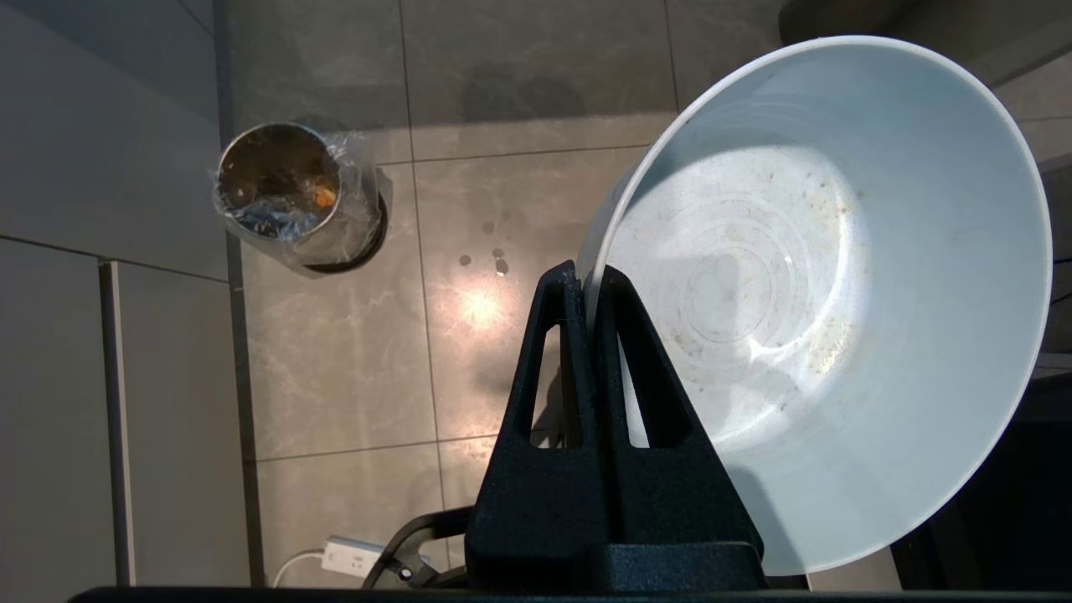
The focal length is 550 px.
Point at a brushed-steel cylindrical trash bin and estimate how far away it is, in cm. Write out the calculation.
Location: (299, 203)
Edge pixels: (291, 265), (312, 130)
Span in pixels = √((312 − 291)² + (265 − 130)²) = 137 px
Actual span ≈ 22.8 cm
Distance from the camera = focal length × actual span / span in pixels = 550 × 22.8 / 137 = 91.5 cm
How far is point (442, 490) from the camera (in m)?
1.135
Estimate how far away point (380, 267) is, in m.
1.141
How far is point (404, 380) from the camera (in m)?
1.137
